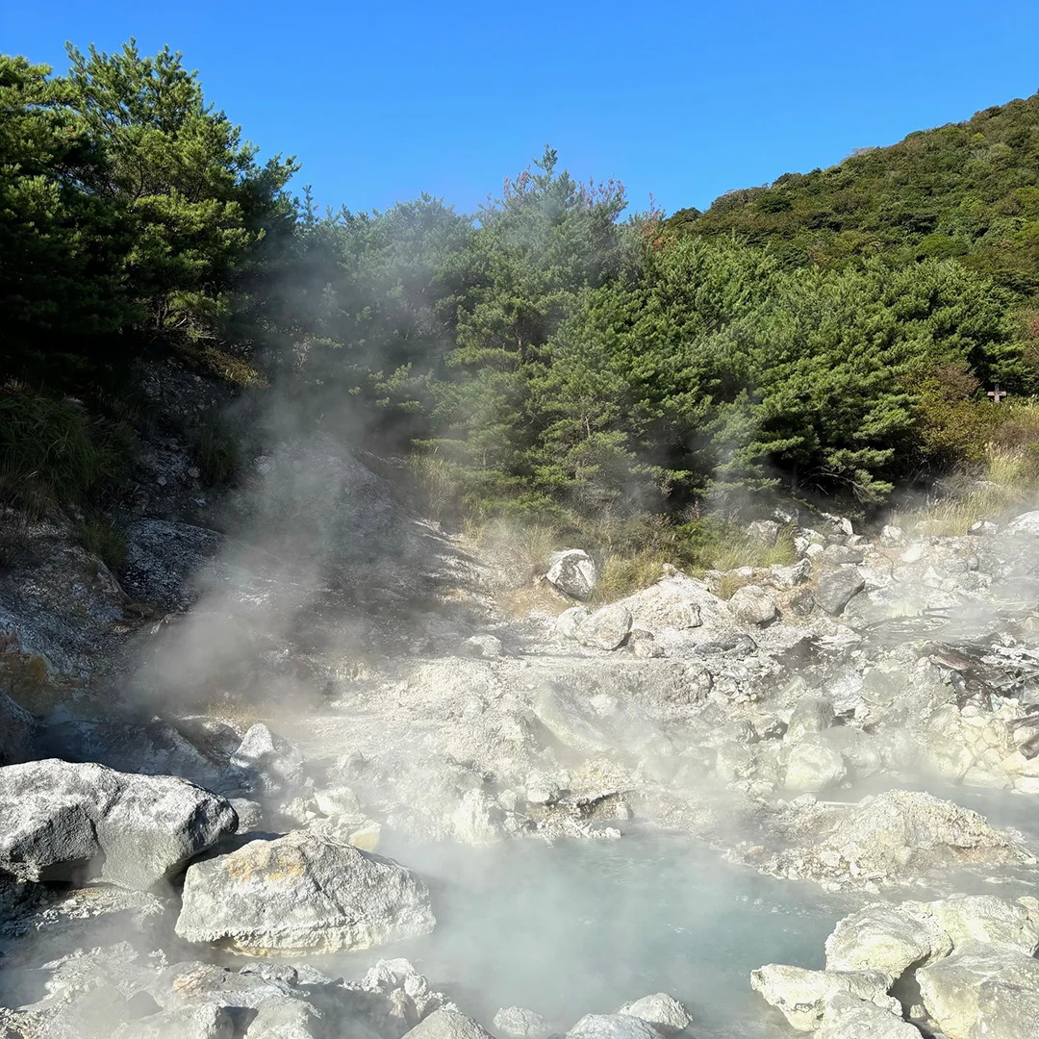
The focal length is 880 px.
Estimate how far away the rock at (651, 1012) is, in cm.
428.1
